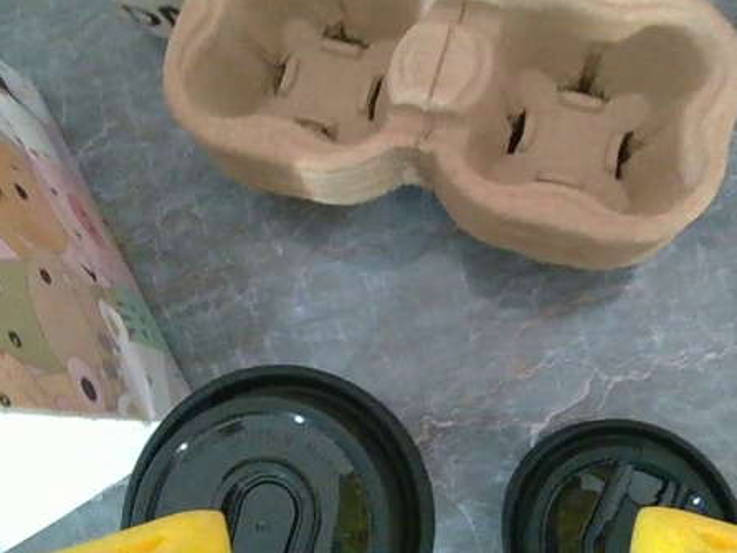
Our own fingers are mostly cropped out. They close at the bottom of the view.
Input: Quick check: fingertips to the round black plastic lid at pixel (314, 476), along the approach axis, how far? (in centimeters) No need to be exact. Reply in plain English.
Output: The fingertips would draw even with the round black plastic lid at pixel (314, 476) after a forward move of 7 cm.
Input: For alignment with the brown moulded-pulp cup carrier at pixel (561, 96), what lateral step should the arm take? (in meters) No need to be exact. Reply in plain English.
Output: Measured sideways from the fingers, the position of the brown moulded-pulp cup carrier at pixel (561, 96) is 0.06 m right.
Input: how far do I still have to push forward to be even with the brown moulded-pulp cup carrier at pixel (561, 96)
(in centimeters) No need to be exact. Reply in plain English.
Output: The brown moulded-pulp cup carrier at pixel (561, 96) lies ahead of the gripper tips, along the gripper axis, by 21 cm.
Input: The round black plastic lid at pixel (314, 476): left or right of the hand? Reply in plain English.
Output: Compared with the jaws, the round black plastic lid at pixel (314, 476) is off to the left.
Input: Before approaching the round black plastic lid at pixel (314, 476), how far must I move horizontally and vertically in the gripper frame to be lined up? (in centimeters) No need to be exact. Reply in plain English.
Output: The in-plane displacement from the gripper axis to the round black plastic lid at pixel (314, 476) amounts to 3 cm left and 5 cm down.
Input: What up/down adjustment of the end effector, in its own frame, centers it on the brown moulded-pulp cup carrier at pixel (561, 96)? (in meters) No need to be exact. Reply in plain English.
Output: In the tool frame, the vertical correction needed to align with the brown moulded-pulp cup carrier at pixel (561, 96) is 0.03 m up.
